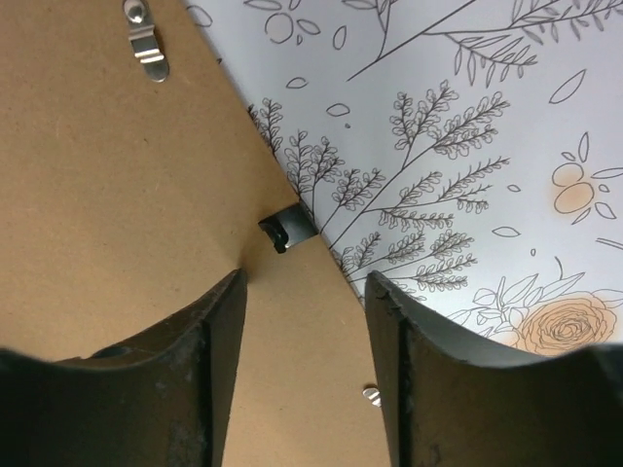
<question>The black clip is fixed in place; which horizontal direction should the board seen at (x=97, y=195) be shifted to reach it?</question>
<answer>right</answer>
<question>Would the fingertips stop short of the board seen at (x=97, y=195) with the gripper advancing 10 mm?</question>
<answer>yes</answer>
